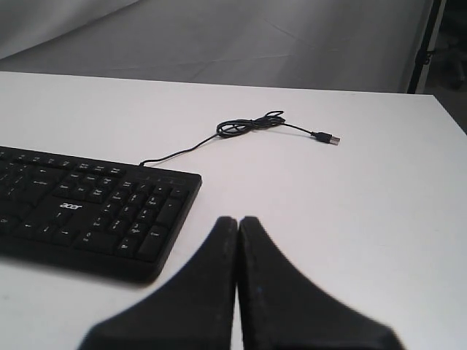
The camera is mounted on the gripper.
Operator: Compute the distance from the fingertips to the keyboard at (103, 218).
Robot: 251 mm
